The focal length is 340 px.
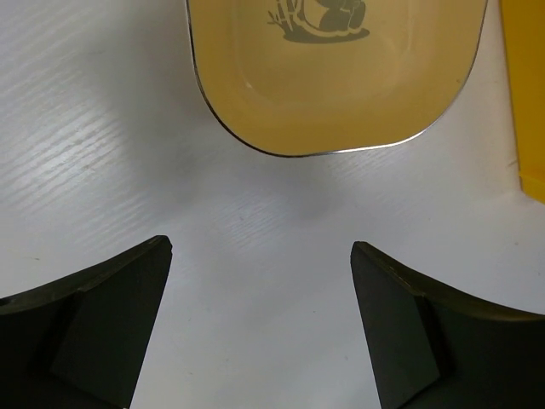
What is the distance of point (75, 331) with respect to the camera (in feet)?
0.27

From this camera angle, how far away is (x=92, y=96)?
0.17m

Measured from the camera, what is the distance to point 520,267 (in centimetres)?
31.5

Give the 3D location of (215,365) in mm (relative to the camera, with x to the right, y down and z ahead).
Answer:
(-45, 125, 264)

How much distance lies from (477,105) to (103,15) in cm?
23.0

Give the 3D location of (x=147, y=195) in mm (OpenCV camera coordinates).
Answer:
(-72, -7, 193)

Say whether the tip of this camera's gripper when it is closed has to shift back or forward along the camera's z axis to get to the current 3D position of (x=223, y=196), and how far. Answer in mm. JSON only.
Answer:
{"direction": "forward", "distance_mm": 56}

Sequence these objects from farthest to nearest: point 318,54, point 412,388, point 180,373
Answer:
point 180,373
point 318,54
point 412,388

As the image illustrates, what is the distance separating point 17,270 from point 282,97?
0.596ft

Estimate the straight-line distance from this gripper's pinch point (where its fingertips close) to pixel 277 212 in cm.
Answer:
7.2

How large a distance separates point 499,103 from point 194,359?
28.9 cm

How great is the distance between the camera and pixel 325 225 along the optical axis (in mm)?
234

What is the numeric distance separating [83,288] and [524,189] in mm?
310

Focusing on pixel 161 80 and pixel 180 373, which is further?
pixel 180 373

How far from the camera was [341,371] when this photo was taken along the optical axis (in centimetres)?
30.9

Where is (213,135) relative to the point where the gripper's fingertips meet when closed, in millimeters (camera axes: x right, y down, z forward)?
(-27, -57, 39)

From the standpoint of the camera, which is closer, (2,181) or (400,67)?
(2,181)

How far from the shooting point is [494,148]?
9.66 inches

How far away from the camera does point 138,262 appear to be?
0.386ft

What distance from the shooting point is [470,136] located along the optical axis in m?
0.24

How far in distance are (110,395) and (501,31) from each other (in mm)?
277

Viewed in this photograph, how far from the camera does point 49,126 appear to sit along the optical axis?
16.5cm

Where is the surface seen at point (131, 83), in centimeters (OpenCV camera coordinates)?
(-7.1, -6.3, 16.7)

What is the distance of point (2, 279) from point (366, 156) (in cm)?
23.2

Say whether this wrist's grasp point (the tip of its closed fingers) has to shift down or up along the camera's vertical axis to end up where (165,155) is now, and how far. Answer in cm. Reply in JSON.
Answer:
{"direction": "up", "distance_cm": 4.6}

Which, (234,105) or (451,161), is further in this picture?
(451,161)

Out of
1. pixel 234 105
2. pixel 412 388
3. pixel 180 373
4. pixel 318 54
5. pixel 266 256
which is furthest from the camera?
pixel 180 373
